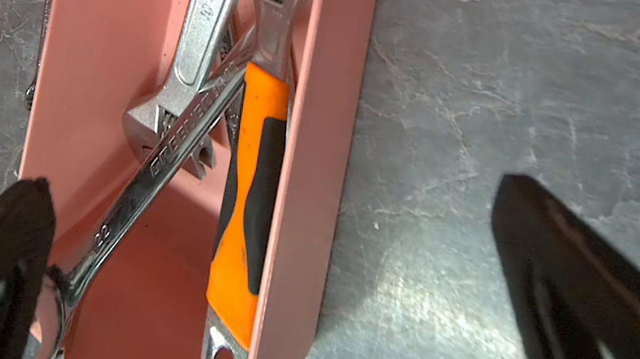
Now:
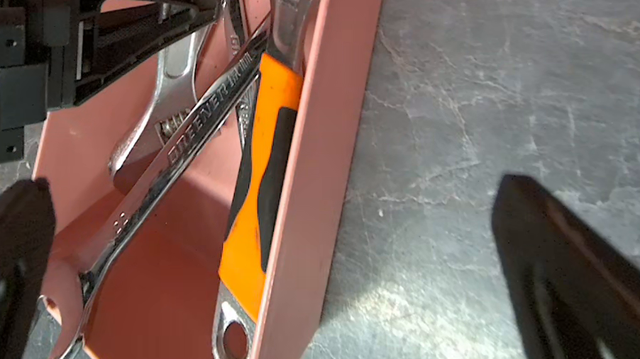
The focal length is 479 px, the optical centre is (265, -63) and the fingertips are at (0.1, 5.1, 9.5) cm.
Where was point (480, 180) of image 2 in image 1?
[478, 192]
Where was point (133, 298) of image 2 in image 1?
[118, 319]
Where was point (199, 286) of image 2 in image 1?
[187, 306]
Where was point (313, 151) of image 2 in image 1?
[306, 160]
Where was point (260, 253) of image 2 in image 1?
[248, 273]
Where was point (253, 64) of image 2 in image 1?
[238, 72]
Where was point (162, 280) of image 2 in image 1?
[146, 299]
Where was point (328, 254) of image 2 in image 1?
[323, 267]
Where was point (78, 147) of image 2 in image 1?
[64, 153]
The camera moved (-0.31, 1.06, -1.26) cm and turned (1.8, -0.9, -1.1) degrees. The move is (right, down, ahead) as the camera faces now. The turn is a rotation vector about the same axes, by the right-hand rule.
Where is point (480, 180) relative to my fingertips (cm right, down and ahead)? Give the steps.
Match in image 1: (478, 192)
Lens distortion: small
Without the rotation = (478, 192) rotated by (-1.8, 0.9, 1.1) degrees = (486, 218)
Shift in y = 218 - 180 = 38 px
Pixels from centre = 218 - (-63) = 281 px
Depth = (focal length * move down - pixels from centre * move ahead) / shift = (479 * 1.06 - 281 * (-1.26)) / 38 = (507.74 - (-354.06)) / 38 = 861.8 / 38 = 22.7 cm
Right of the camera ≈ 10.2 cm
Down from the camera ≈ 10.8 cm
Offset = (right, down, depth) - fingertips = (10.2, 10.8, 22.7) - (0.1, 5.1, 9.5) = (10.1, 5.7, 13.2) cm
Would closing now pinch that exact spot? no
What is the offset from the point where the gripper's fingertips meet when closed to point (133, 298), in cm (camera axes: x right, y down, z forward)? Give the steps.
Match in image 1: (118, 319)
Lens distortion: small
Without the rotation = (118, 319) rotated by (-1.8, 0.9, 1.1) degrees = (115, 339)
Shift in y = 339 - 298 = 41 px
Pixels from centre = 339 - (-63) = 402 px
Depth = (focal length * move down - pixels from centre * move ahead) / shift = (479 * 1.06 - 402 * (-1.26)) / 41 = (507.74 - (-506.52)) / 41 = 1014.26 / 41 = 24.7 cm
Right of the camera ≈ -6.8 cm
Down from the camera ≈ 17.5 cm
Offset = (right, down, depth) - fingertips = (-6.8, 17.5, 24.7) - (0.1, 5.1, 9.5) = (-6.9, 12.4, 15.2) cm
Would closing now pinch that exact spot? no
